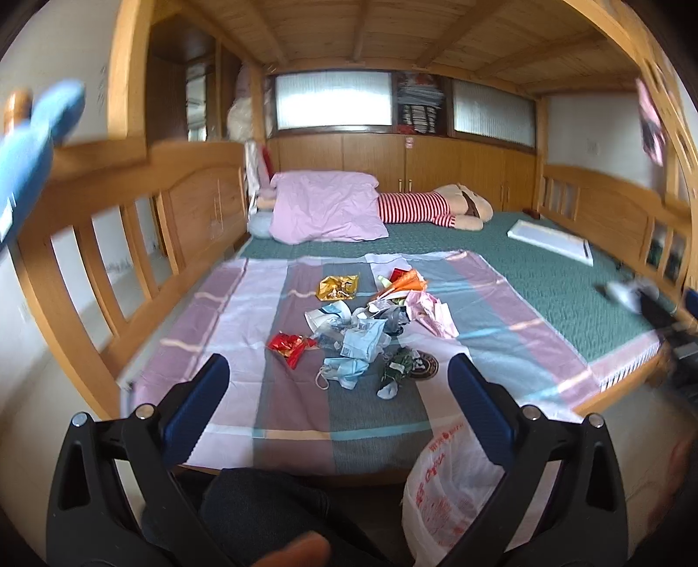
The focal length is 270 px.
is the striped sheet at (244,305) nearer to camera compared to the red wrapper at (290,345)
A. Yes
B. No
B
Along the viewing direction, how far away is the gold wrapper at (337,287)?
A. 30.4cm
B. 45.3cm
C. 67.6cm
C
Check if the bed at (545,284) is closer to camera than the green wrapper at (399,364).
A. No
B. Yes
A
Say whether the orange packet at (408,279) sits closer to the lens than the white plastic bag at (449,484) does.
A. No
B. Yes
A
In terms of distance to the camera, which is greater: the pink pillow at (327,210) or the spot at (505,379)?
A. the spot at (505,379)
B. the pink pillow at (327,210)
B
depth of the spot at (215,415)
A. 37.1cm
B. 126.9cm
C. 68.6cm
A
